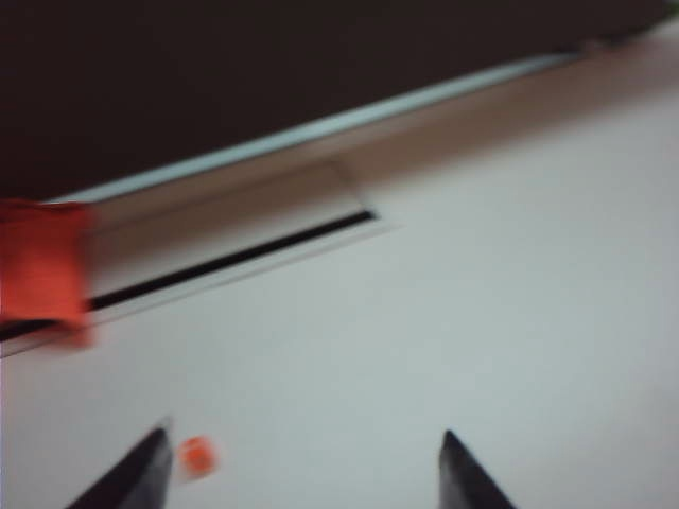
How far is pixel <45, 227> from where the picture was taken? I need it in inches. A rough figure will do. Around 14in
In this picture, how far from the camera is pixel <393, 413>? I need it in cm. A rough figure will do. Around 25cm
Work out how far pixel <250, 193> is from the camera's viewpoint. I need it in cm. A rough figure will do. Around 41cm
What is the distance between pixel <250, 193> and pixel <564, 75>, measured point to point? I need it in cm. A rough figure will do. Around 34cm
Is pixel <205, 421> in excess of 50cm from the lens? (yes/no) No
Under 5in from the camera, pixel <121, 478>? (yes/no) Yes
